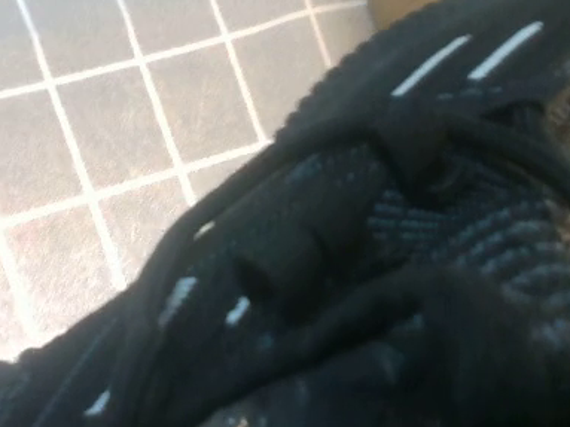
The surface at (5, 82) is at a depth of 13.5 inches.
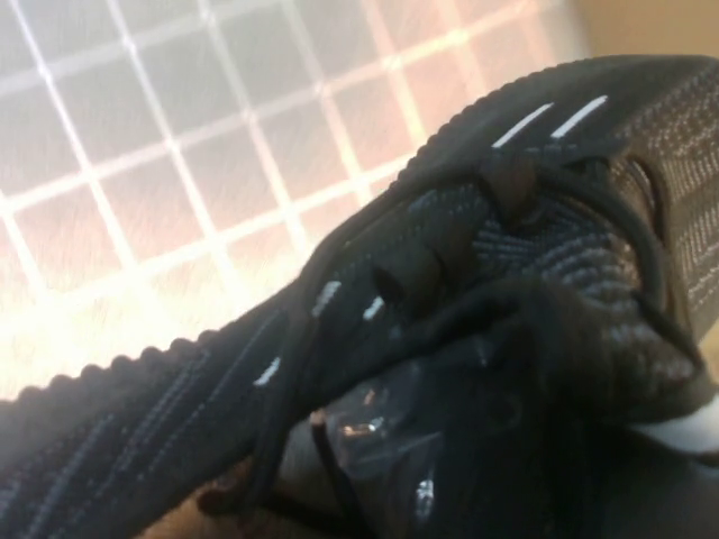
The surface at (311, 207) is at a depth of 13.2 inches.
